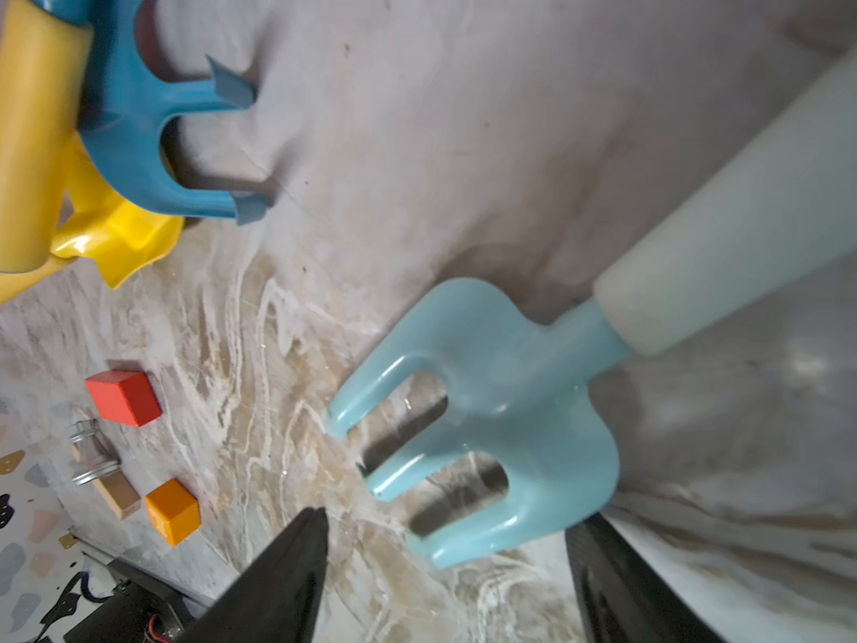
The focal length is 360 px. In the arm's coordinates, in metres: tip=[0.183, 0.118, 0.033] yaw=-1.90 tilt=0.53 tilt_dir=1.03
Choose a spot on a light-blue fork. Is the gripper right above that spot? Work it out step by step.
Light-blue fork: at (499, 423)
Going straight down, the gripper lands at: (487, 467)
Gap right in the picture ≈ 0.007 m
Gap up in the picture ≈ 0.025 m
Picture right, in the arm's axes = (cos(yaw), sin(yaw)) = (cos(-1.90), sin(-1.90)) = (-0.323, -0.946)
Picture up, in the arm's axes = (-sin(yaw), cos(yaw)) = (0.946, -0.323)
Move = gap right × picture right + gap up × picture up = 0.007 × (-0.323, -0.946) + 0.025 × (0.946, -0.323) = (0.021, -0.015) m
Target = tip + move = (0.183, 0.118) + (0.021, -0.015) = (0.204, 0.103) m
Distance to move = √(0.021² + (-0.015)²) = 0.026 m
Lined up (within 0.02 m)? 0.026 ≥ 0.02, so no
